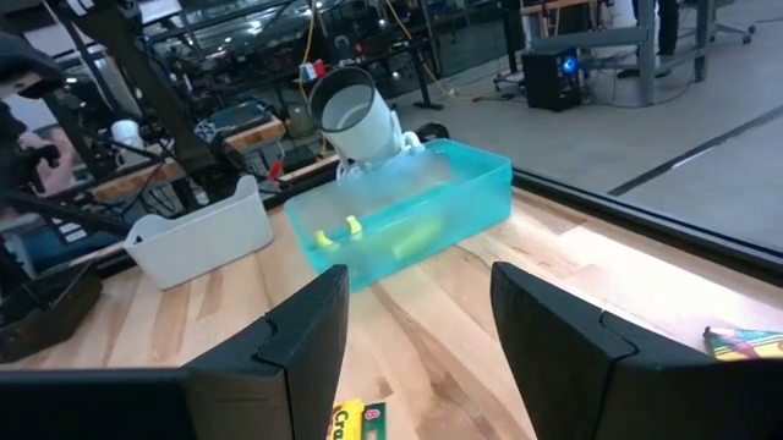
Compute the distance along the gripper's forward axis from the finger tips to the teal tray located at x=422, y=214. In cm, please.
29.9
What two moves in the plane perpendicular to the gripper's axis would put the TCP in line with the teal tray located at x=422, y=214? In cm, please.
right: 2.4 and down: 8.9
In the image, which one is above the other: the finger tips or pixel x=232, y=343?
the finger tips
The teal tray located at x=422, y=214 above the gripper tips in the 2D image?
yes
